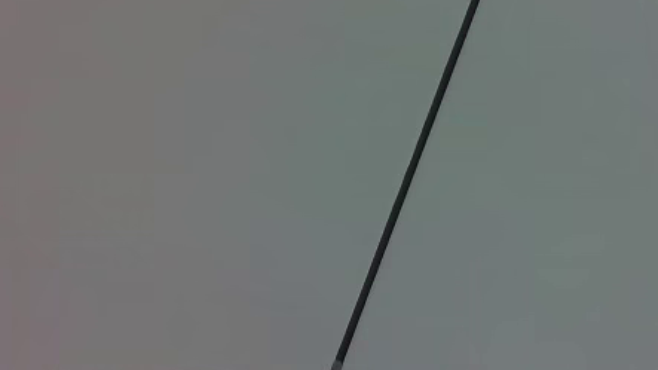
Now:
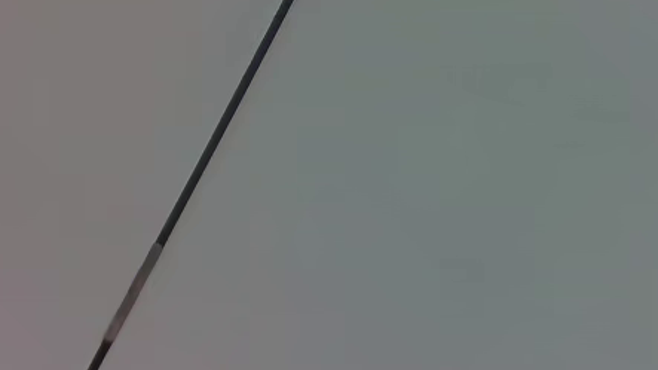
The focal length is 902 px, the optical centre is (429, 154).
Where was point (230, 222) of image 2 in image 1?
[400, 332]
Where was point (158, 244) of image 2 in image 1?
[338, 360]
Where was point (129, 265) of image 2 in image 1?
out of view
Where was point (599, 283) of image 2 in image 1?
out of view
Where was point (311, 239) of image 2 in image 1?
[475, 341]
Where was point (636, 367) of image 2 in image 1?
out of view
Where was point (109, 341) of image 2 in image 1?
out of view
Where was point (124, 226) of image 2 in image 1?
[307, 346]
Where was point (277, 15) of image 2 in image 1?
[420, 138]
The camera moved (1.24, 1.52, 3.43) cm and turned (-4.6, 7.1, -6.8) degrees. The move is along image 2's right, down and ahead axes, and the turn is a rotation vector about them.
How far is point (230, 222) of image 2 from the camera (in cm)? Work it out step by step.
Same point in image 1: (400, 332)
Lens distortion: small
Corrected for the turn = (400, 332) rotated by (4.6, -7.1, 6.8) degrees = (272, 248)
Parallax in x = 272 - 230 = 42 px
Pixels from centre = 272 - 429 = -157 px
Depth = (focal length · move right - pixels from centre · move ahead) / parallax = (902 · 1.24 - (-157) · 3.43) / 42 = (1118.48 - (-538.51)) / 42 = 1656.99 / 42 = 39.5 cm
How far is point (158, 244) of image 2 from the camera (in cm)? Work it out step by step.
Same point in image 1: (338, 360)
Lens distortion: small
Corrected for the turn = (338, 360) rotated by (4.6, -7.1, 6.8) degrees = (206, 270)
Parallax in x = 206 - 158 = 48 px
Pixels from centre = 206 - 429 = -223 px
Depth = (focal length · move right - pixels from centre · move ahead) / parallax = (902 · 1.24 - (-223) · 3.43) / 48 = (1118.48 - (-764.89)) / 48 = 1883.37 / 48 = 39.2 cm
